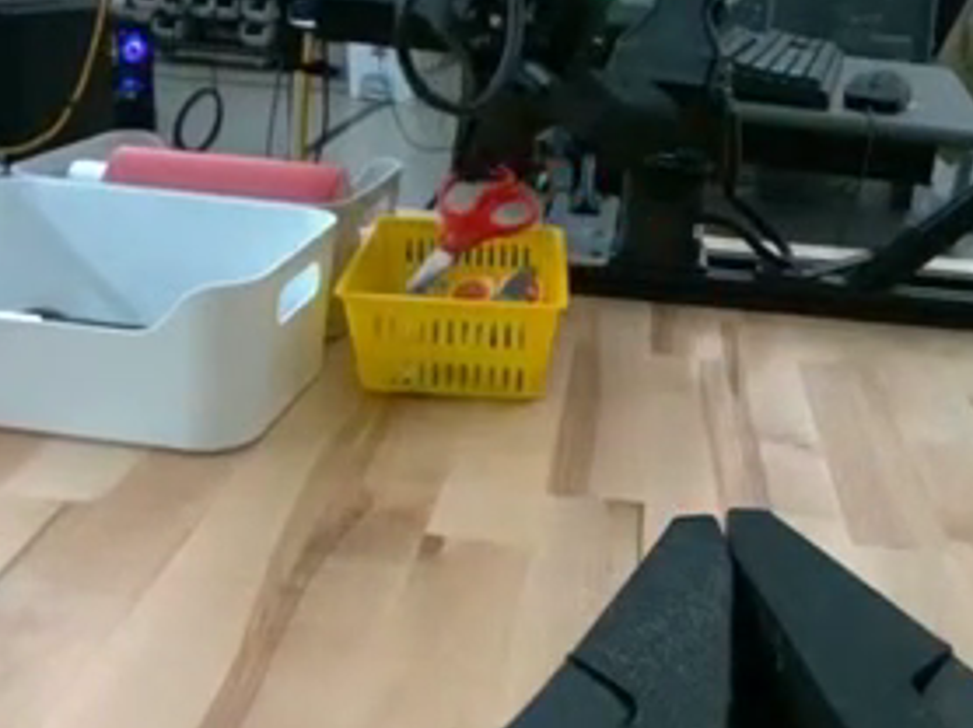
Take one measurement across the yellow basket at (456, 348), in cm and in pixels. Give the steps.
Real size ≈ 10.7 cm
Edges: (340, 298), (560, 314)
Size in pixels = sqrt((560 - 340)^2 + (314 - 298)^2) = 221 px
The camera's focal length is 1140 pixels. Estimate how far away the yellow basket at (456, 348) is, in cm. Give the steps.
Depth = focal length * real size / size in pixels = 1140 * 10.7 / 221 = 55.2 cm
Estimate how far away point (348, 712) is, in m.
0.354
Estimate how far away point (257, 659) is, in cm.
37.5
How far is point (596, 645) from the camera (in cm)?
7.7
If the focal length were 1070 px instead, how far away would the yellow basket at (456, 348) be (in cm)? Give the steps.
Depth = focal length * real size / size in pixels = 1070 * 10.7 / 221 = 51.8 cm
